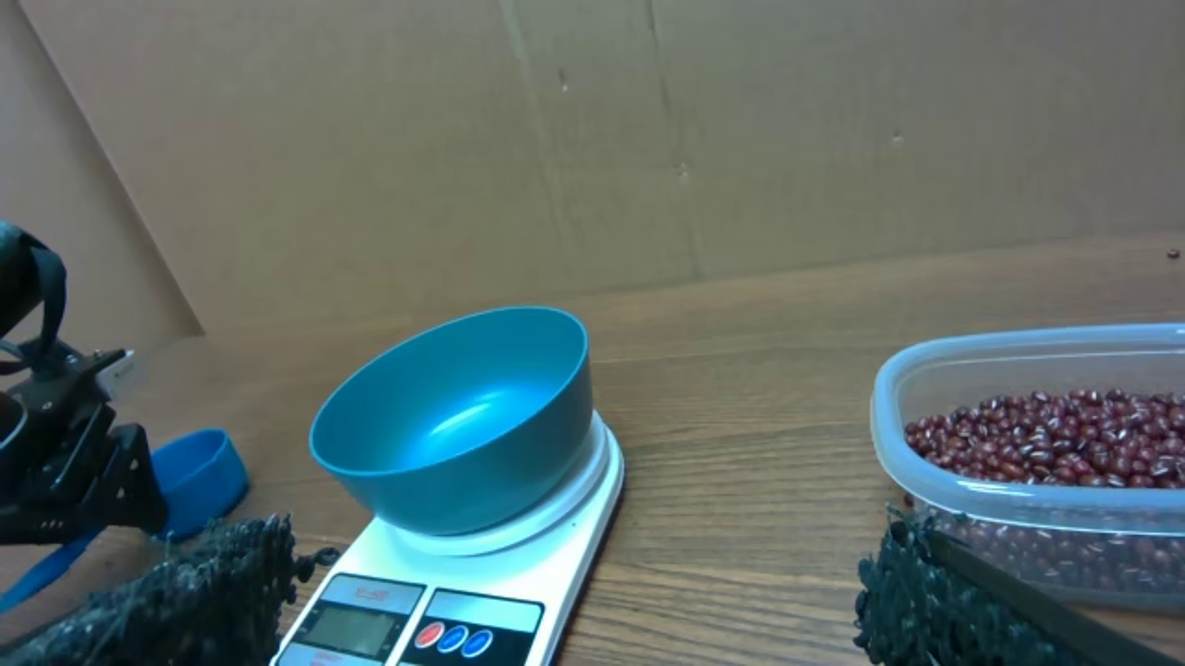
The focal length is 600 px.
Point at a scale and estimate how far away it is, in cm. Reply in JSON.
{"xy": [426, 600], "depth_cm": 31.6}
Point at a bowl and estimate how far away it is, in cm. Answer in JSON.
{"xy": [450, 428], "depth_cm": 41.8}
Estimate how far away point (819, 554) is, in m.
0.301
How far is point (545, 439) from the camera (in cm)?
30.5
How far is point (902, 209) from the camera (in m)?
0.550
